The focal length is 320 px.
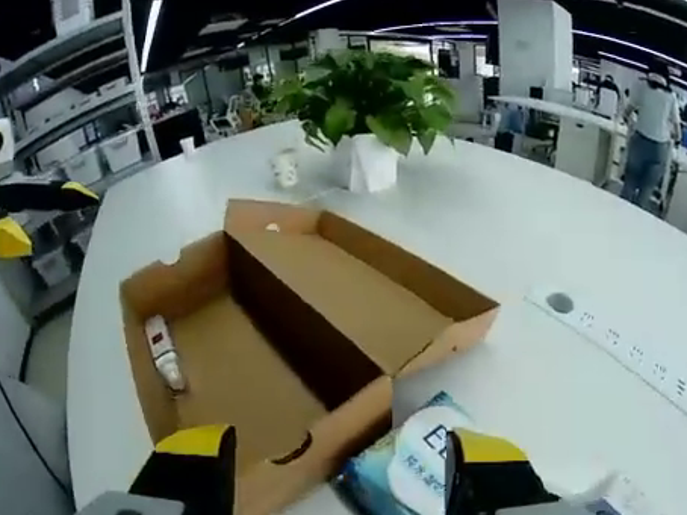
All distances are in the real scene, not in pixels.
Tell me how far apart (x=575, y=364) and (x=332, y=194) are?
0.543 m

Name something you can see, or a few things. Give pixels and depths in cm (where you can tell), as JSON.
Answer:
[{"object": "white power strip", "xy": [613, 340]}, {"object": "potted plant", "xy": [363, 112], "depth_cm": 53.8}, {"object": "small white cup", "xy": [285, 168], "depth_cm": 70.5}]

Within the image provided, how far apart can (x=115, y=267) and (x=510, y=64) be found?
546.4cm

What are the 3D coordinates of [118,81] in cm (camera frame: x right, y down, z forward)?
(-206.6, -170.2, 209.1)

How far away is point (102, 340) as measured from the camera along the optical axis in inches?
13.85

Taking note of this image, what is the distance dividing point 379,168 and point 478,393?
0.493m

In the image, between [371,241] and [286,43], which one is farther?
[286,43]

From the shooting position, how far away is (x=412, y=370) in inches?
7.70

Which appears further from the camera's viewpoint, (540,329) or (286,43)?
(286,43)

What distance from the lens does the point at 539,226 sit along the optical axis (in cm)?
49.7

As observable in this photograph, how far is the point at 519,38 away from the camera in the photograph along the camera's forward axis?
137.10 inches

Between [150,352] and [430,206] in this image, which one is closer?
[150,352]

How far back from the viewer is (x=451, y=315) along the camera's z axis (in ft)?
1.043

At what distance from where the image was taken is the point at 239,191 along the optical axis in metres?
0.755

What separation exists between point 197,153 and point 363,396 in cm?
141.5

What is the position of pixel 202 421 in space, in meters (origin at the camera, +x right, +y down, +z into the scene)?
(-0.133, 0.151, 0.248)

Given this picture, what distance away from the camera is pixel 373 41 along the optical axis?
5.394 m

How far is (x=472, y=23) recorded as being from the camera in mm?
4197
